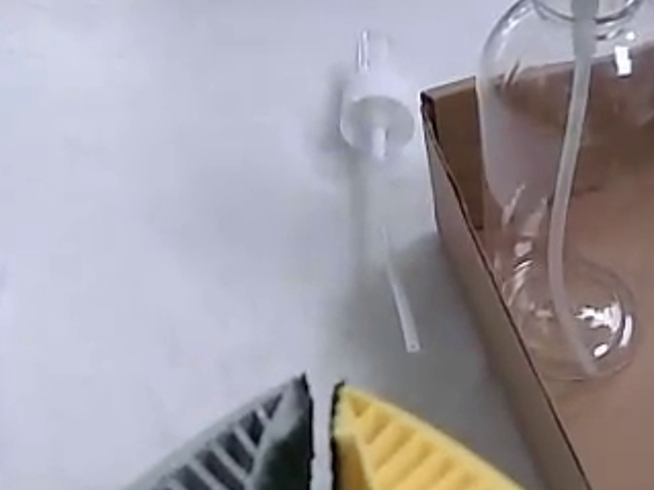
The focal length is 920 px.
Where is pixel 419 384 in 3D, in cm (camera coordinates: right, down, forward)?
(2.4, 3.6, 23.6)

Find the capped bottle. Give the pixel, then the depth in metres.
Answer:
[581,169], 0.180 metres

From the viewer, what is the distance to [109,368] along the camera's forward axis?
25.4 centimetres

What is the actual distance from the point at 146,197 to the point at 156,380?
0.07 m

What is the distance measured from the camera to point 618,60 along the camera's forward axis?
0.17m

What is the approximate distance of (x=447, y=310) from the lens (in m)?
0.25

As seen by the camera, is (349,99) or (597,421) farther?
(349,99)

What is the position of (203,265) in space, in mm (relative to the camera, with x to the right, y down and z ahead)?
(-36, 6, 273)

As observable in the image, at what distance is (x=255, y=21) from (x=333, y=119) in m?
0.07

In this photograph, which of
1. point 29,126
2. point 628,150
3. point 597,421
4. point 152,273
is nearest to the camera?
point 628,150

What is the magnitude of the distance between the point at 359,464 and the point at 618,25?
0.309 ft

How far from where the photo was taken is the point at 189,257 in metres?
0.28

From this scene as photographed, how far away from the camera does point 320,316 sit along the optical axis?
25.5 centimetres

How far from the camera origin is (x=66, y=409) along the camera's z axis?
0.814ft

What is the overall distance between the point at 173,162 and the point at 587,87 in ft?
0.55

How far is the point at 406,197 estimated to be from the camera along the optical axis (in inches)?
10.96

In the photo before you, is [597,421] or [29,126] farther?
[29,126]

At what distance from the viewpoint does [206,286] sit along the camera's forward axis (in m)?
0.27
